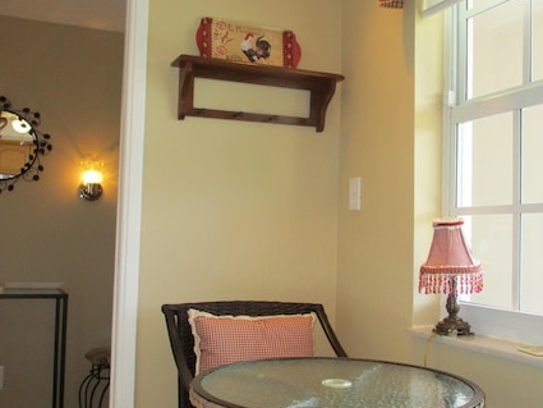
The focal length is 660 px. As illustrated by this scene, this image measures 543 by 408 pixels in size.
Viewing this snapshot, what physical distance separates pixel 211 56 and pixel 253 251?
75 cm

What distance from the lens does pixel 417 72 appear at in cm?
220

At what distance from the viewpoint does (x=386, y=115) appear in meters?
2.37

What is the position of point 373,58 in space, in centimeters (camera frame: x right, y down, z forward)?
(39, -55, 248)

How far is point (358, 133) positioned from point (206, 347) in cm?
103

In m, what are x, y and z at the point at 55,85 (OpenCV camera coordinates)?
(-1.29, -0.71, 4.03)

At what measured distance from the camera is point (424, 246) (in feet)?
7.18

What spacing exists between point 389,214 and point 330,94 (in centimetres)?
59

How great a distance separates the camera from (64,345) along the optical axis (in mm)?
3733

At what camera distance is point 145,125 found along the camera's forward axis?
2.43 m

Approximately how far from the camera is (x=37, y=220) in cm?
395

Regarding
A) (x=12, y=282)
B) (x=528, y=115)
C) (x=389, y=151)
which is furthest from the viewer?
(x=12, y=282)

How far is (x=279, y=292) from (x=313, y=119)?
0.71 meters

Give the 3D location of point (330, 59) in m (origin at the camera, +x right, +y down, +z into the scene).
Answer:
(0.24, -0.60, 2.72)

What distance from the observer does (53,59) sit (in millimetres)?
4027

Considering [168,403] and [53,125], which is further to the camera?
[53,125]

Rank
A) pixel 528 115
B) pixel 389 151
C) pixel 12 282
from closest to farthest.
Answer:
pixel 528 115 → pixel 389 151 → pixel 12 282

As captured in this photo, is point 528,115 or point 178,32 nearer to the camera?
point 528,115

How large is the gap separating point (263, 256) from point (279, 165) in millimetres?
366

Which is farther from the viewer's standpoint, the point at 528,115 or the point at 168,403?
the point at 168,403

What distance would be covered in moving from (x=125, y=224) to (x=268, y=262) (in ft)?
1.89

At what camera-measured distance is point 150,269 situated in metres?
2.41

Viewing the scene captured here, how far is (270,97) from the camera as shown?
2.62 meters
